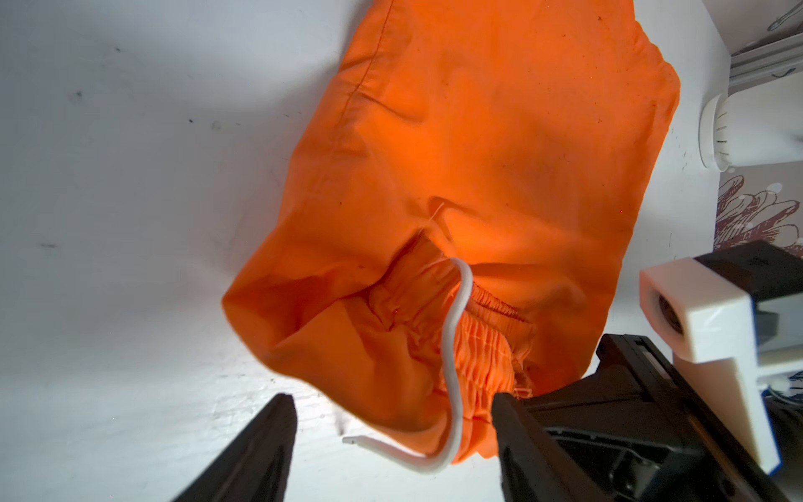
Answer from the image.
does the tool need to go right to center on the orange shorts @ (478, 152)
Answer yes or no.
Answer: yes
The orange shorts @ (478, 152): how far in front of the fingers, along the direction the hand points in cm? Digits only.
Answer: 14.0
What is the vertical displacement of the orange shorts @ (478, 152) from the gripper axis in the gripper's frame in cm? Digits only. Use signs: + is down.
Answer: -5.4
